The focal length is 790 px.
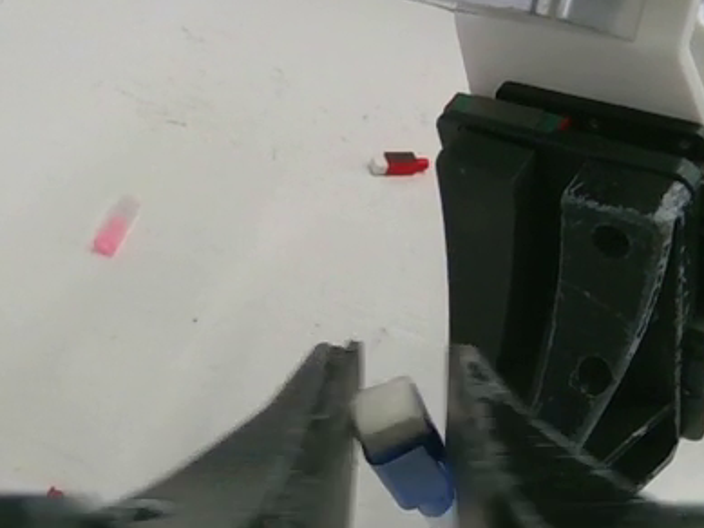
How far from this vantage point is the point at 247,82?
586 mm

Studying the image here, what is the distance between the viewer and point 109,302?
0.431 meters

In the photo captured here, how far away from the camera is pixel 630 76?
6.13 inches

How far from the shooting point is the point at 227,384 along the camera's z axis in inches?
16.32

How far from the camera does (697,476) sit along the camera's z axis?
0.447 meters

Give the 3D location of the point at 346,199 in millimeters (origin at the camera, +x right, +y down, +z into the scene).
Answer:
(-3, -43, 527)

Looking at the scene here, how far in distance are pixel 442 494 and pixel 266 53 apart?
0.517 meters

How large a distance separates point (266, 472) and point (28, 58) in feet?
1.737

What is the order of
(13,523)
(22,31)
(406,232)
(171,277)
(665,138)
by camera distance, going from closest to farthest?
(13,523) → (665,138) → (171,277) → (406,232) → (22,31)

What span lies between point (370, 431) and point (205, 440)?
0.891ft

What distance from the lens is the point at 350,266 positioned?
0.490 meters

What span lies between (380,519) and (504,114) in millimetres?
265

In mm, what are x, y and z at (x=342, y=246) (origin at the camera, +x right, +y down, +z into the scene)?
(-5, -11, 499)

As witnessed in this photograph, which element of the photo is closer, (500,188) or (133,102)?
(500,188)

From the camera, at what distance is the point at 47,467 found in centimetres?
36.5

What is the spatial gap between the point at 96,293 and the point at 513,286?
1.017ft

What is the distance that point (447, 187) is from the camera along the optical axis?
0.178 metres

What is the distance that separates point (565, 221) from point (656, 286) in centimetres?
2.2

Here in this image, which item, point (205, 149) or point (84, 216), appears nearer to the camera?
point (84, 216)

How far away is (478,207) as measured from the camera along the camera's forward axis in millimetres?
173

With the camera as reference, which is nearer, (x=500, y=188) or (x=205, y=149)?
(x=500, y=188)

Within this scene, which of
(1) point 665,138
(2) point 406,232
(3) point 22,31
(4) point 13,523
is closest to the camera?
(4) point 13,523

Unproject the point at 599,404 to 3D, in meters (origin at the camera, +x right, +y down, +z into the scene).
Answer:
(0.055, 0.031, 0.170)
